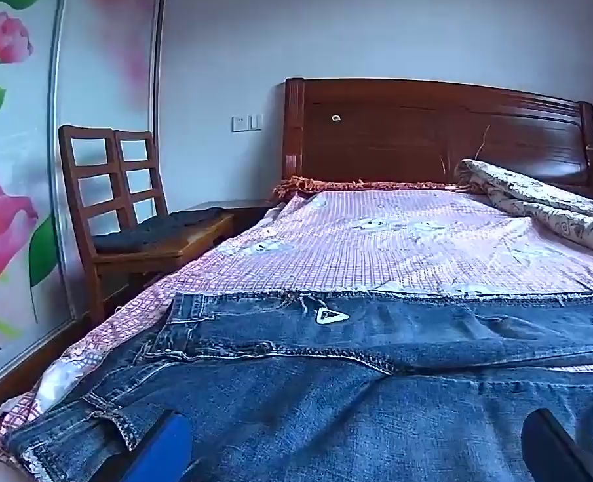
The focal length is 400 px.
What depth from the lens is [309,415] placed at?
24.7 centimetres

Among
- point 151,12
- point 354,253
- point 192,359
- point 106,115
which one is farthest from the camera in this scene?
point 151,12

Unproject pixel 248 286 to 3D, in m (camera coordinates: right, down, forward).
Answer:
(-0.070, 0.064, 0.583)

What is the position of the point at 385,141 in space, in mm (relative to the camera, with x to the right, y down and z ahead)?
(409, -482, 1858)

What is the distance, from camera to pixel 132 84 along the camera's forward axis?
180.4cm

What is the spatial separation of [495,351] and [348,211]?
3.042 feet

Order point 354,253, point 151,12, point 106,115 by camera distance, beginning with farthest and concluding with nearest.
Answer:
point 151,12, point 106,115, point 354,253

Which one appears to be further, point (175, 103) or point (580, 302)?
point (175, 103)

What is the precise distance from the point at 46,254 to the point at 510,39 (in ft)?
7.709

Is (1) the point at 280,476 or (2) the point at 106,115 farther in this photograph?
(2) the point at 106,115

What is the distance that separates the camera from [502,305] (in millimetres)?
458

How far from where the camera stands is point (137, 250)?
1.077 metres

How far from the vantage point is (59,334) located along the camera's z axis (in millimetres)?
1251

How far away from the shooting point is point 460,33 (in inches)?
70.61

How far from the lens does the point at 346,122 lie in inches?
74.16

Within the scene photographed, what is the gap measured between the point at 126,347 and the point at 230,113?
5.984 feet

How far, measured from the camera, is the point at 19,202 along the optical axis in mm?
1141

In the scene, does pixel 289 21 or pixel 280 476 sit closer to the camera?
pixel 280 476

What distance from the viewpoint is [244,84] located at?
198.3 centimetres

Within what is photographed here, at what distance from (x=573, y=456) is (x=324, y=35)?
7.021ft

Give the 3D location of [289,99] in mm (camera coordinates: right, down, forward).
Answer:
(-48, -696, 1906)

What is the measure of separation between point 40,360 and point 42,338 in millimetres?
119

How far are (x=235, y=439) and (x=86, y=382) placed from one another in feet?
0.535
